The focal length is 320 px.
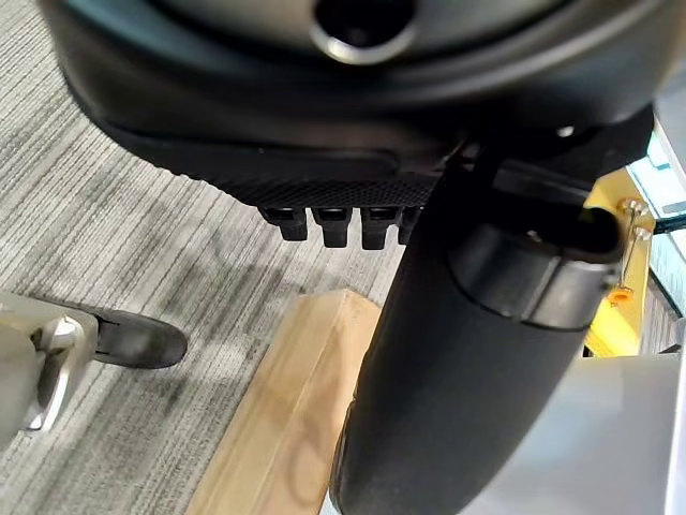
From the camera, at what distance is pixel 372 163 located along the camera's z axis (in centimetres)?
6.1

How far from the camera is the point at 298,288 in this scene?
533 mm

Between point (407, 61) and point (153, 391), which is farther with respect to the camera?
point (153, 391)

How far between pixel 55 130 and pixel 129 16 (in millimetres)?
569

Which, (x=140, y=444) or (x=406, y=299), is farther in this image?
(x=140, y=444)

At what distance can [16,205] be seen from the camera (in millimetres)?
403

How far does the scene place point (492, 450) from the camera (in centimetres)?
7.3

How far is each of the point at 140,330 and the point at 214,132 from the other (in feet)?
1.510

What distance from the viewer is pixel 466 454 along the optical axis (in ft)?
0.244

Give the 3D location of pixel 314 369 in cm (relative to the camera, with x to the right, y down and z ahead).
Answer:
(-5.2, 11.4, 37.2)

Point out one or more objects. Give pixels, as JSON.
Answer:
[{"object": "wooden block", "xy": [289, 420]}]

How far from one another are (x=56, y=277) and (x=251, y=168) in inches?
19.75

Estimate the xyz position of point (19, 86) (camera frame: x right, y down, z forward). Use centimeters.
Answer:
(-45.9, -24.9, 42.0)

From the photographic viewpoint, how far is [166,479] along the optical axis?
1.398ft

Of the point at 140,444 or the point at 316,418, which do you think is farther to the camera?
the point at 140,444

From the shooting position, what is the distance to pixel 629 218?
32.01 inches

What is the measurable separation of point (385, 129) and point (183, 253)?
488 millimetres

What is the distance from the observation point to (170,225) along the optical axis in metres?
0.467
